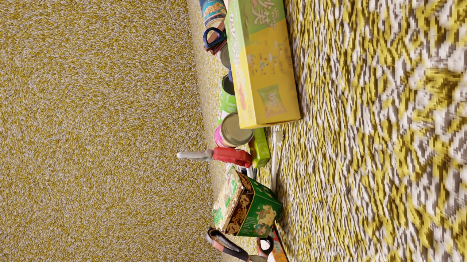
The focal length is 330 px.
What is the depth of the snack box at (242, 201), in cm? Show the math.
Edges: (219, 193), (273, 224)
Real size parallel to the image plane ≈ 12.9 cm
Size in the image = √((273 - 219)² + (224 - 193)²) = 62 px
Distance = focal length · real size / size in the image = 330 · 12.9 / 62 = 68.7 cm
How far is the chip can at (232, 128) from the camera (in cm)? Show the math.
Edges: (214, 133), (254, 132)
Real size parallel to the image plane ≈ 9.1 cm
Size in the image = √((254 - 214)² + (133 - 132)²) = 40 px
Distance = focal length · real size / size in the image = 330 · 9.1 / 40 = 75.1 cm
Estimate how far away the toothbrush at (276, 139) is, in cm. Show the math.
Edges: (277, 130), (275, 192)
Real size parallel to the image plane ≈ 11.9 cm
Size in the image = √((277 - 275)² + (192 - 130)²) = 62 px
Distance = focal length · real size / size in the image = 330 · 11.9 / 62 = 63.3 cm
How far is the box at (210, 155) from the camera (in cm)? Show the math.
Edges: (177, 152), (252, 163)
Real size parallel to the image plane ≈ 18.2 cm
Size in the image = √((252 - 177)² + (163 - 152)²) = 76 px
Distance = focal length · real size / size in the image = 330 · 18.2 / 76 = 79.0 cm
